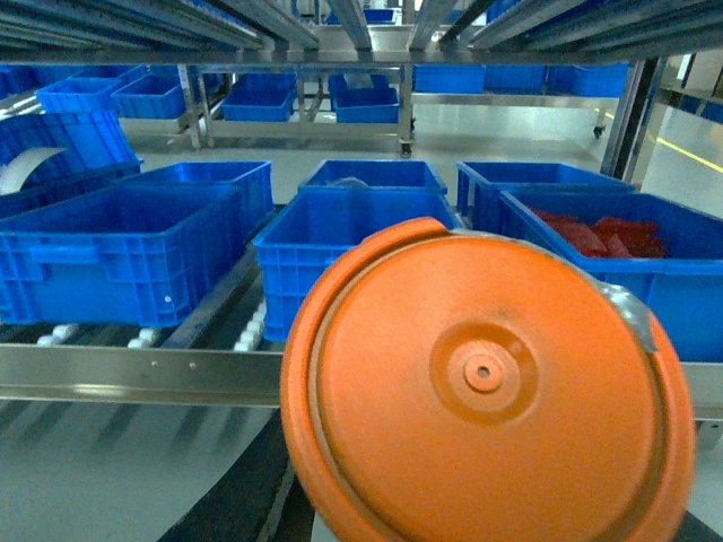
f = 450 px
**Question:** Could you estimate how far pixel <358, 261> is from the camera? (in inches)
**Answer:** Roughly 2.8in from the viewpoint.

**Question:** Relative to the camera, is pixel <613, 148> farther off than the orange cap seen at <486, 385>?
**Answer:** yes

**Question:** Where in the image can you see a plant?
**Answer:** I can't answer that: there isn't a plant in the photo.

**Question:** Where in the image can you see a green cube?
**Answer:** I can't find the green cube in this picture.

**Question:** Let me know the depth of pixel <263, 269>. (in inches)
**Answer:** Around 26.2in.

